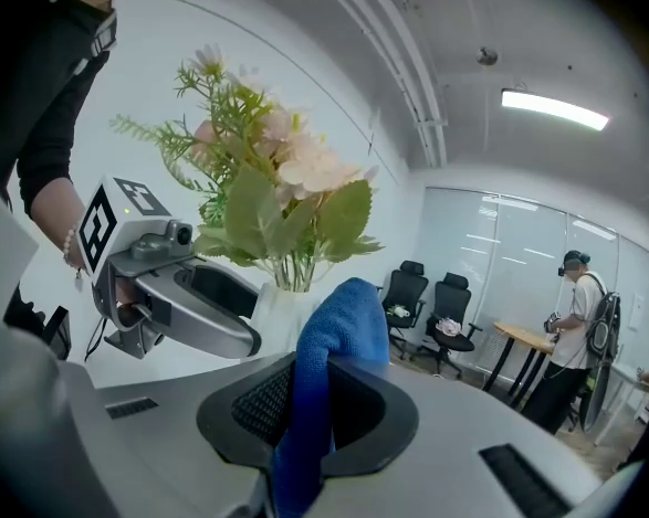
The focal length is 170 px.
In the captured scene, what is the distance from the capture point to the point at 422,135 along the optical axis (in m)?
1.665

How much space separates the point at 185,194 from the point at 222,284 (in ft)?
2.298

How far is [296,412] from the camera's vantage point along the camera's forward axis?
0.068 metres

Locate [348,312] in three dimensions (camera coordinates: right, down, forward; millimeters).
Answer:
(14, 31, 94)

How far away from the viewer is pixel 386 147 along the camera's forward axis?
1.732m

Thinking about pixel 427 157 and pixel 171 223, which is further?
pixel 427 157

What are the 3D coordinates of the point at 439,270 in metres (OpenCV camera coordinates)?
(1.613, 0.138, 2.101)

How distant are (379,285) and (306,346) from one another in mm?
2339

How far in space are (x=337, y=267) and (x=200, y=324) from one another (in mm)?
1390

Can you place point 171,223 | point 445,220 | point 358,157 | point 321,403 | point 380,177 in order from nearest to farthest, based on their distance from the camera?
point 321,403 → point 171,223 → point 358,157 → point 380,177 → point 445,220

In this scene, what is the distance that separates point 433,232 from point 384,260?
88.2 cm

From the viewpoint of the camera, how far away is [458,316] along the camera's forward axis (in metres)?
1.739

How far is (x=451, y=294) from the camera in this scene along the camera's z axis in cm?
183.8

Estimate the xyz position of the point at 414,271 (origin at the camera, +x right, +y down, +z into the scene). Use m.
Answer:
(1.253, 0.160, 2.193)

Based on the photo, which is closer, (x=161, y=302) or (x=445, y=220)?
(x=161, y=302)

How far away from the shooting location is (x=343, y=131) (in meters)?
1.180

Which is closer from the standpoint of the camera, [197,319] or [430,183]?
[197,319]

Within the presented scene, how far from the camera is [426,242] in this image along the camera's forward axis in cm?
224.5

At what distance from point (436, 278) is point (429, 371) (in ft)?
4.023

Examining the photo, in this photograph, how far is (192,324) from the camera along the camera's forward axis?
0.077 m

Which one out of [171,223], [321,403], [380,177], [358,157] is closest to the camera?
[321,403]

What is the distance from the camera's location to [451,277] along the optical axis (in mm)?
1892

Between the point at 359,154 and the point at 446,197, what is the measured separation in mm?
1626
